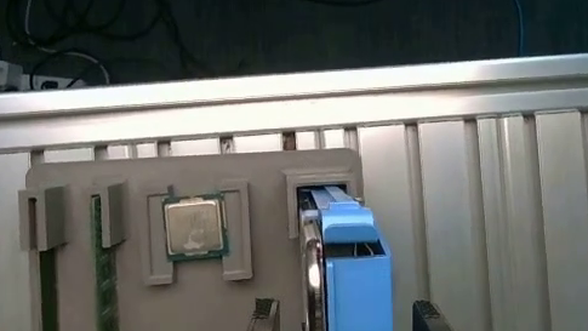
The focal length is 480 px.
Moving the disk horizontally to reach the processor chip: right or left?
Left.
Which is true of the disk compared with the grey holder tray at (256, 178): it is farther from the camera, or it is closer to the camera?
Closer.
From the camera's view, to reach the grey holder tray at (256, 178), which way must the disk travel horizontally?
Left.
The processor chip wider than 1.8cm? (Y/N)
Y.
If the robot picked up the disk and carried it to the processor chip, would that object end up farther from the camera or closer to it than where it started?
Farther.
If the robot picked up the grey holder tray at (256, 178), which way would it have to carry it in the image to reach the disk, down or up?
Down.
